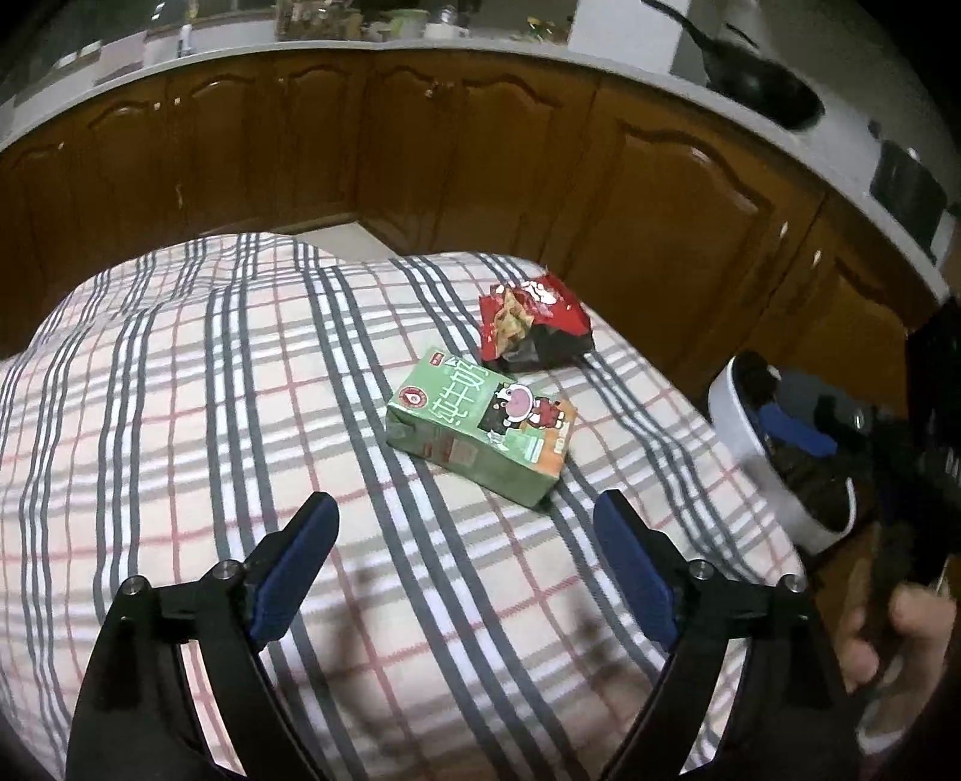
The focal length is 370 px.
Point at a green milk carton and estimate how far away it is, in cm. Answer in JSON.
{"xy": [480, 432], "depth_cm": 16.9}
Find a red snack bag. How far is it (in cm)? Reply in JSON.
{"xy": [532, 321], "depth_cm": 21.9}
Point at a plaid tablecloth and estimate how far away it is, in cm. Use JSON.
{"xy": [179, 384], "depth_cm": 18.1}
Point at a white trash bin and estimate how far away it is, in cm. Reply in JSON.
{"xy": [775, 462], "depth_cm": 18.6}
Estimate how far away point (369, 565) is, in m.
0.147
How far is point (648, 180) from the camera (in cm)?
52.5
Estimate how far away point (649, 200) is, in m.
0.544
